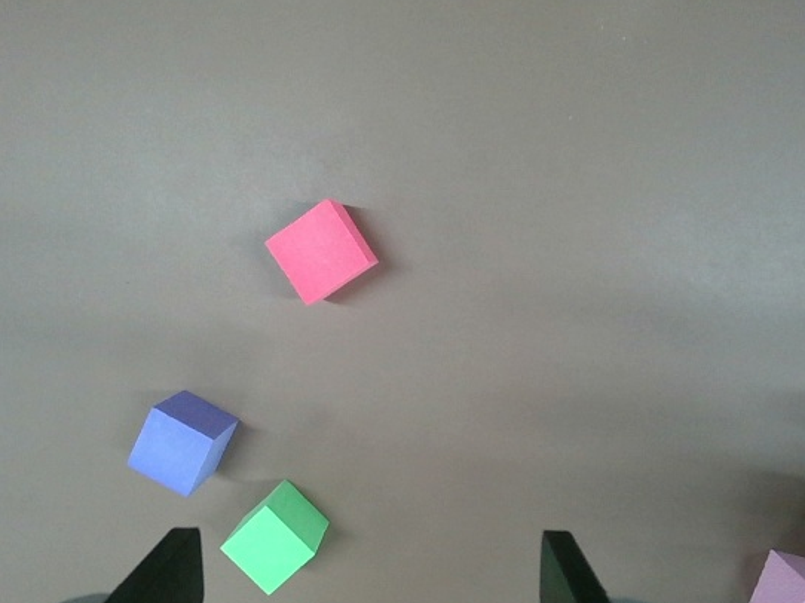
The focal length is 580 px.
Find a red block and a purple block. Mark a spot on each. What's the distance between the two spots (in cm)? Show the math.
Red block: pixel (321, 251), depth ≈ 44.9 cm
Purple block: pixel (181, 444), depth ≈ 48.3 cm
Difference in the image plane ≈ 19.9 cm
Depth difference = 48.3 − 44.9 = 3.4 cm
Distance = √(difference in the image plane² + depth difference²) = √(19.9² + 3.4²) = 20.2 cm
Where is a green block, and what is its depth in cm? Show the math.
Pixel: (272, 538)
Opposite edges: (244, 571), (312, 503)
Size in pixels = √((312 − 244)² + (571 − 503)²) = 96 px
Physical size ≈ 8.3 cm
Distance from the camera = focal length × physical size ÷ size in pixels = 580 × 8.3 ÷ 96 = 50.1 cm
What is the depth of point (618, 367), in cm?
50.6
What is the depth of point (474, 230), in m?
0.496
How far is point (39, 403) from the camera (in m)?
0.551
